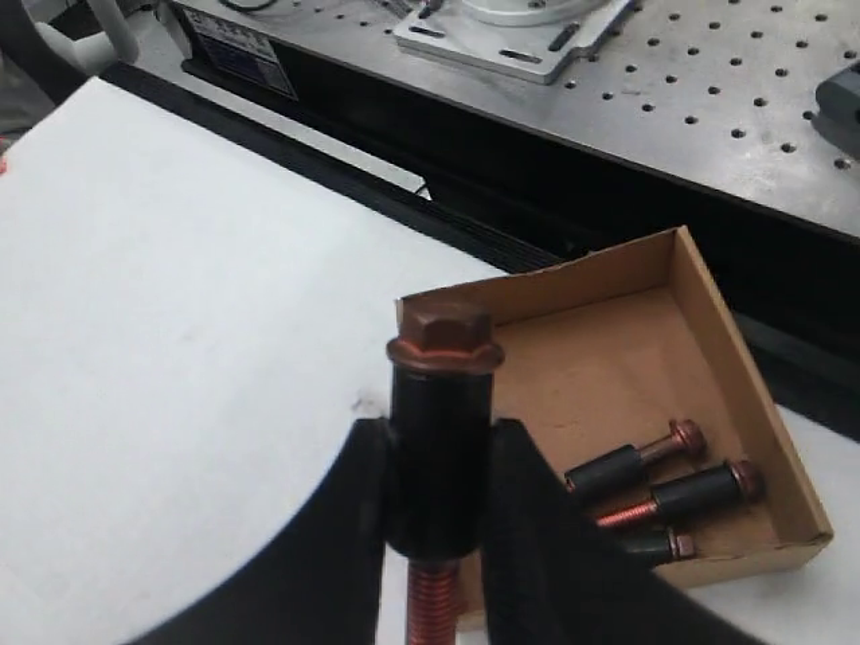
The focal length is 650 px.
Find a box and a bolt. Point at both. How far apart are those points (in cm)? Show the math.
Box: at (622, 341), depth ≈ 36.2 cm
Bolt: at (733, 483), depth ≈ 29.7 cm
Gap across the image ≈ 6.6 cm
Depth gap = 36.2 - 29.7 = 6.5 cm
Total distance = √(gap across the image² + depth gap²) = √(6.6² + 6.5²) = 9.3 cm
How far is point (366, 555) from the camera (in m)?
0.08
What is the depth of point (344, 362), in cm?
40.5
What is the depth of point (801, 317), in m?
0.35
